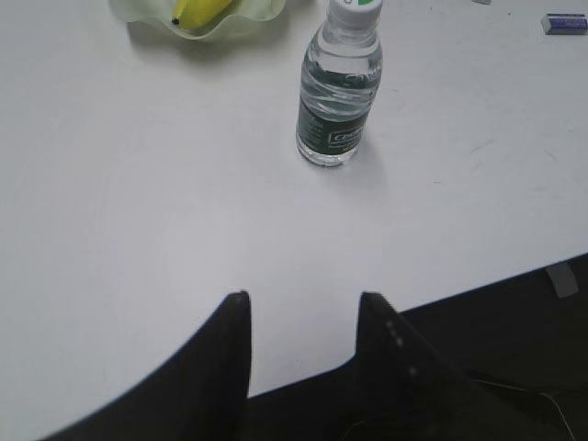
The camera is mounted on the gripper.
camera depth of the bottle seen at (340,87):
31.3 centimetres
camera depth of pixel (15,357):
33.9 centimetres
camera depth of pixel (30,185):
39.6 centimetres
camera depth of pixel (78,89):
43.8 centimetres
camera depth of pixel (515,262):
38.6 centimetres
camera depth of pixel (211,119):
43.0 centimetres
